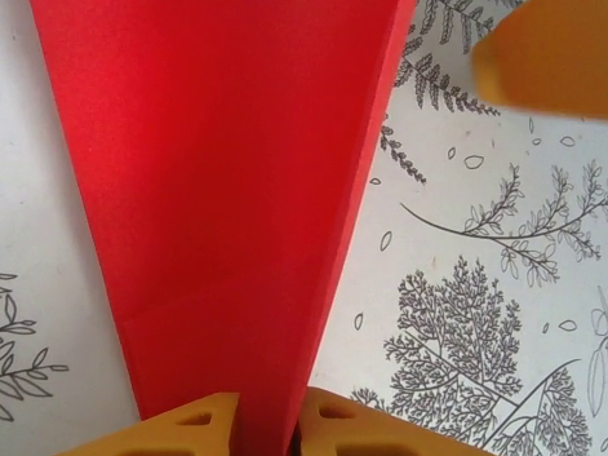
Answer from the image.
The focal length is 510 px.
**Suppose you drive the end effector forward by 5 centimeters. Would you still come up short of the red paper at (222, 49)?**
No

